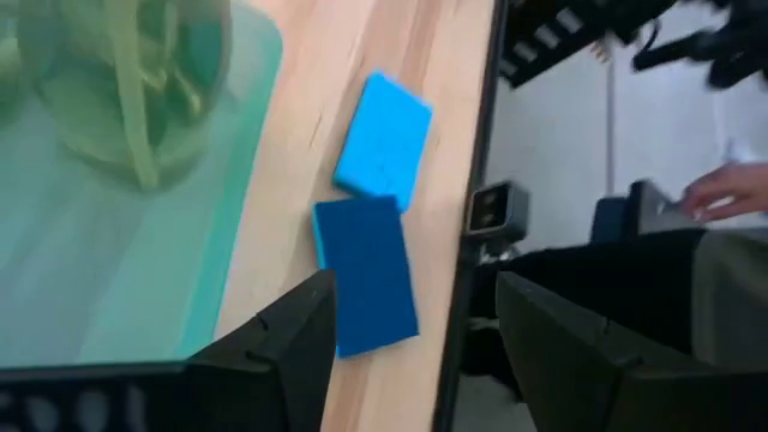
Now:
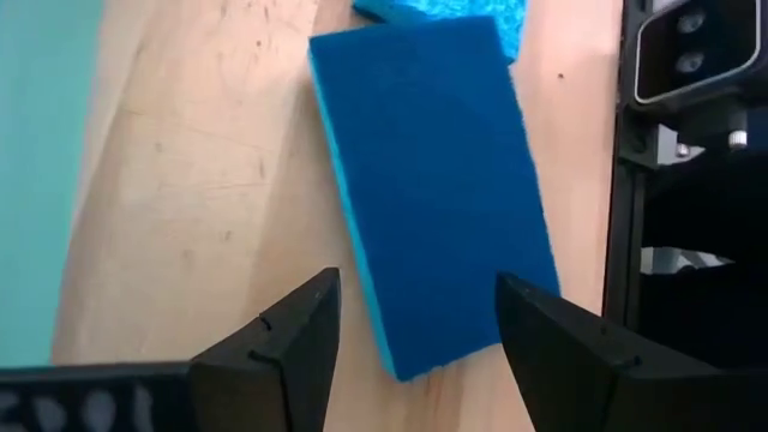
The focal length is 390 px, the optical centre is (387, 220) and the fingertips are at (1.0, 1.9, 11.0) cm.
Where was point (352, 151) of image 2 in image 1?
[330, 258]
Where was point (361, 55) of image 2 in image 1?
[335, 212]
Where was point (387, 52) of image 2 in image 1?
[346, 211]
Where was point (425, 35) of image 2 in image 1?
[365, 206]
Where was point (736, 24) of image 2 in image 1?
[503, 204]
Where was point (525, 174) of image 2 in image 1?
[403, 269]
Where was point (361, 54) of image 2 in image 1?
[335, 212]
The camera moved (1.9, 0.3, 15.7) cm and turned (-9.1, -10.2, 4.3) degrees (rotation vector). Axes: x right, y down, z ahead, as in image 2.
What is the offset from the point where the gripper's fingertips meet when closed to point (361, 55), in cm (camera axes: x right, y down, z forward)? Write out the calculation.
Same point in image 1: (335, 212)
Lens distortion: small
Without the rotation = (335, 212) rotated by (9.1, 10.2, -4.3) degrees = (402, 151)
Shift in y = 151 − 55 = 96 px
Pixels from centre = 151 − 220 = -69 px
Depth = (focal length × move down − pixels from centre × move ahead) ÷ shift = (390 × 0.3 − (-69) × 15.7) ÷ 96 = (117 − (-1083.3)) ÷ 96 = 1200.3 ÷ 96 = 12.5 cm
Right of the camera = (x − centre x) × depth ÷ focal length = (361 − 387) × 12.5 ÷ 390 = -0.8 cm
Down from the camera = (y − centre y) × depth ÷ focal length = (55 − 220) × 12.5 ÷ 390 = -5.3 cm
From the fingertips = (right, down, depth) − fingertips = (-0.8, -5.3, 12.5) − (1.0, 1.9, 11.0) = (-1.8, -7.2, 1.5) cm
Between the fingers? no
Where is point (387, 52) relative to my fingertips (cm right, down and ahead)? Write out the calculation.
Same point in image 1: (346, 211)
Lens distortion: small
Without the rotation = (346, 211) rotated by (9.1, 10.2, -4.3) degrees = (413, 149)
Shift in y = 149 − 52 = 97 px
Pixels from centre = 149 − 220 = -71 px
Depth = (focal length × move down − pixels from centre × move ahead) ÷ shift = (390 × 0.3 − (-71) × 15.7) ÷ 97 = (117 − (-1114.7)) ÷ 97 = 1231.7 ÷ 97 = 12.7 cm
Right of the camera = (x − centre x) × depth ÷ focal length = (387 − 387) × 12.7 ÷ 390 = 0.0 cm
Down from the camera = (y − centre y) × depth ÷ focal length = (52 − 220) × 12.7 ÷ 390 = -5.5 cm
From the fingertips = (right, down, depth) − fingertips = (0.0, -5.5, 12.7) − (1.0, 1.9, 11.0) = (-1.0, -7.4, 1.7) cm
Between the fingers? no
